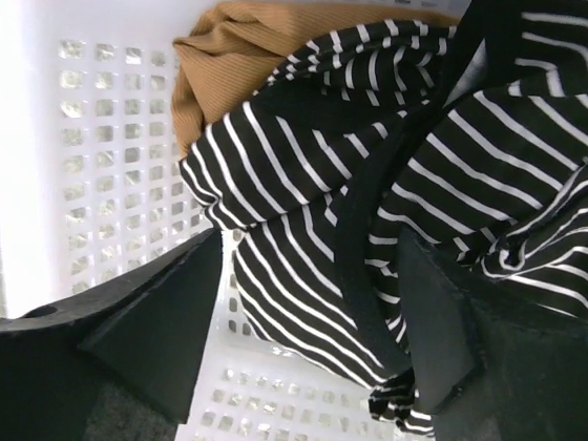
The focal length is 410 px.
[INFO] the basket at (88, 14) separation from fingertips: 0.111 m
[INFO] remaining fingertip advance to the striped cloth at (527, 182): 0.006 m
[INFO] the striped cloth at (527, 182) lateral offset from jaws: right by 0.071 m
